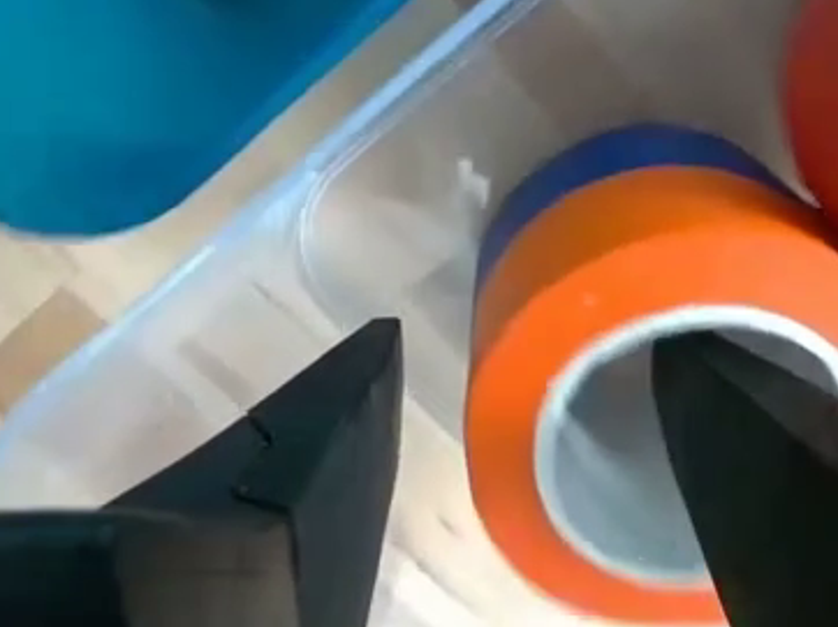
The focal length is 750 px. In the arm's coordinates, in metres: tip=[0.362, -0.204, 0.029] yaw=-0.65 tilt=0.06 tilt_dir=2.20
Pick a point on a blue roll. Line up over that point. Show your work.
Blue roll: at (605, 158)
Spot straight below the gripper: (540, 343)
Gap right in the image ~ 0.010 m
Gap up in the image ~ 0.024 m
Image right, in the arm's axes = (cos(yaw), sin(yaw)) = (cos(-0.65), sin(-0.65)) = (0.796, -0.605)
Image up, in the arm's axes = (-sin(yaw), cos(yaw)) = (0.605, 0.796)
Move = gap right * image right + gap up * image up = 0.010 * (0.796, -0.605) + 0.024 * (0.605, 0.796) = (0.022, 0.013) m
New position = tip + move = (0.362, -0.204) + (0.022, 0.013) = (0.384, -0.191) m
Distance to move = sqrt(0.022**2 + 0.013**2) = 0.026 m
Lined up to begin with (within 0.02 m)? 0.026 >= 0.02, so no
